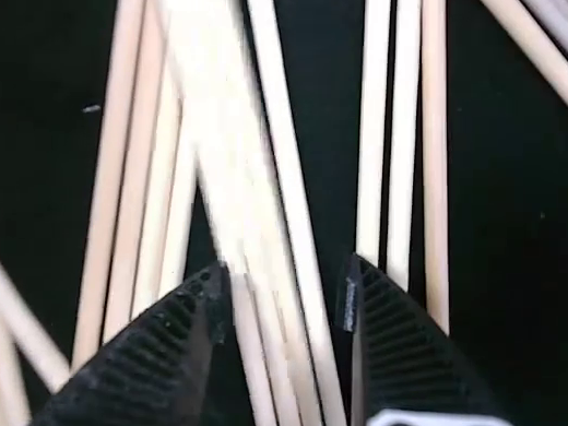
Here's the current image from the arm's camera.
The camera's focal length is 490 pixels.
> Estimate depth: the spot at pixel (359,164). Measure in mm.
132 millimeters.
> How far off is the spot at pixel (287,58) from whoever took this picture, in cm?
12.6 centimeters.
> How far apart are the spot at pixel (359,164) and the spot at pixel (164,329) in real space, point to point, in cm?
6.5 centimeters.
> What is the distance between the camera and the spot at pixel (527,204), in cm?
13.7 centimeters.
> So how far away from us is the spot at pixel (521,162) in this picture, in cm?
13.5 centimeters.
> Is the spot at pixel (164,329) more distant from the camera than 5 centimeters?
Yep.
